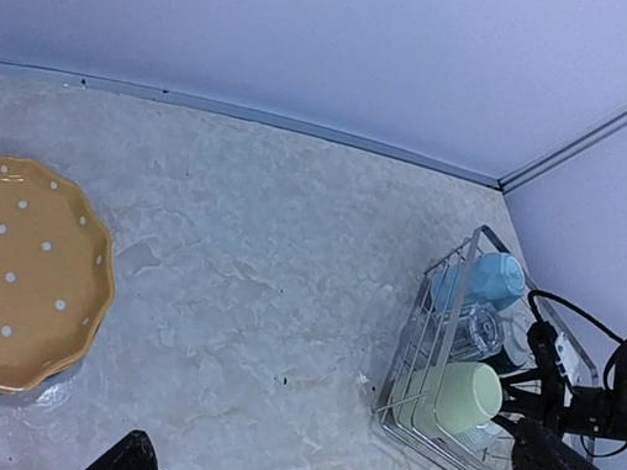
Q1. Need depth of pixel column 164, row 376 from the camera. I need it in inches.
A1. 14.0 inches

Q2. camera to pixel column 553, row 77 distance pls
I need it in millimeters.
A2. 608 millimeters

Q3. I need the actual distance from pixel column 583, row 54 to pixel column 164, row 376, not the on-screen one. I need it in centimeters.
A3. 72.1 centimeters

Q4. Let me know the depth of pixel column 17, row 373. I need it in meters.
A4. 0.237 meters

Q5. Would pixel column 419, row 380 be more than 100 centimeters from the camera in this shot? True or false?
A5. false

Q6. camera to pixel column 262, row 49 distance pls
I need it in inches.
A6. 18.9 inches

